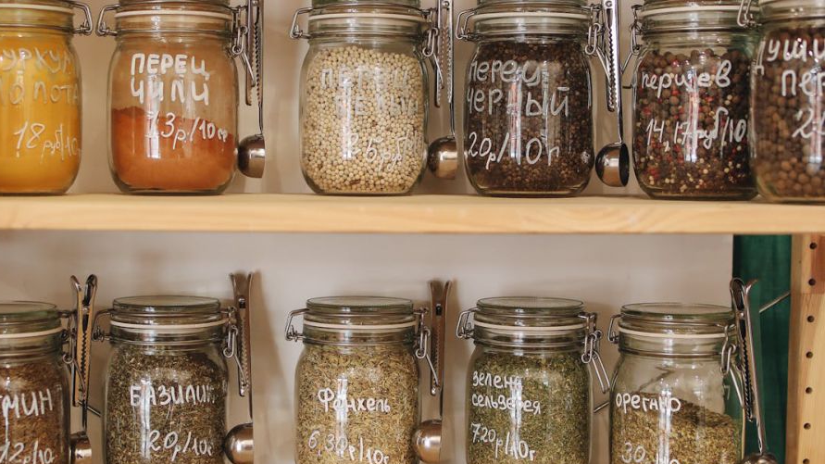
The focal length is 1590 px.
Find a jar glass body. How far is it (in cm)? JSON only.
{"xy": [173, 105], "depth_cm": 132.4}
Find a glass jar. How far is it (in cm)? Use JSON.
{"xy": [357, 388], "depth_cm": 136.3}
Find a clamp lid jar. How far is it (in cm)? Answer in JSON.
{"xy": [169, 386], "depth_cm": 135.3}
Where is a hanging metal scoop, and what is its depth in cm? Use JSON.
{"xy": [82, 373], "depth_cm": 140.3}
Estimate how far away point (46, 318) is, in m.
1.35
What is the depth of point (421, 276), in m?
1.49
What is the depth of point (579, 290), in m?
1.49
